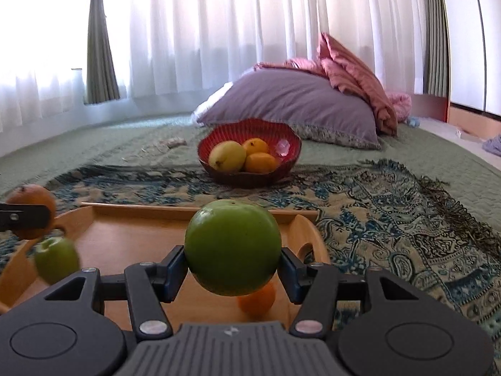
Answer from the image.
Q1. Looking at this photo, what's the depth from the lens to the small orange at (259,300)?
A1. Roughly 0.208 m.

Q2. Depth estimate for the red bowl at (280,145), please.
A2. Roughly 0.566 m.

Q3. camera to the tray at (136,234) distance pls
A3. Roughly 0.347 m.

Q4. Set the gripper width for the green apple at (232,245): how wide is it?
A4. Roughly 0.046 m.

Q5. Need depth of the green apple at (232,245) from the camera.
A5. Roughly 0.116 m.

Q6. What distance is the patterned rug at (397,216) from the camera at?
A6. Roughly 0.349 m.

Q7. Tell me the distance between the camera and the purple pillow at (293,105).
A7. Roughly 0.851 m.

